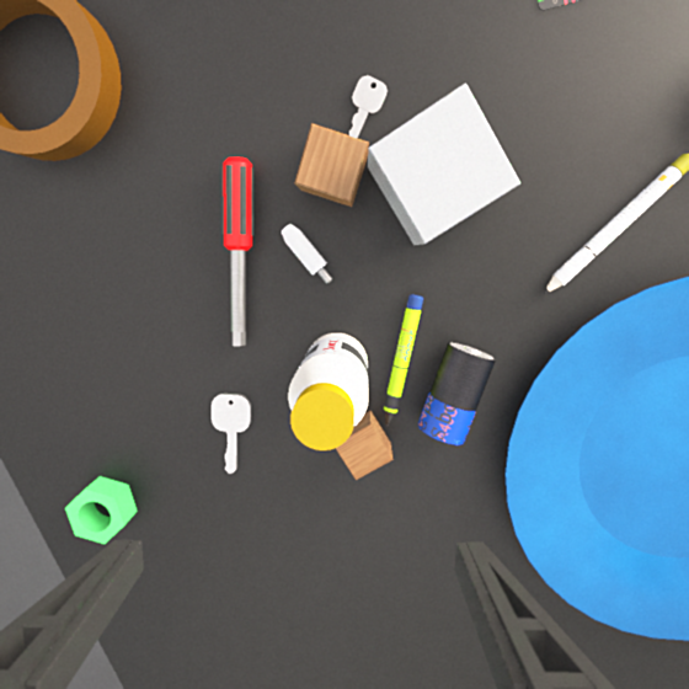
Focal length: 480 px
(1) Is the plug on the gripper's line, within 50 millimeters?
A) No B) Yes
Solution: A
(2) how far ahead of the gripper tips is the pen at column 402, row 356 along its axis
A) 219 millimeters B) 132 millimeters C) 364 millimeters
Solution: A
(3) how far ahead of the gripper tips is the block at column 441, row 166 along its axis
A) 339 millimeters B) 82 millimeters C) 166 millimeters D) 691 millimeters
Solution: C
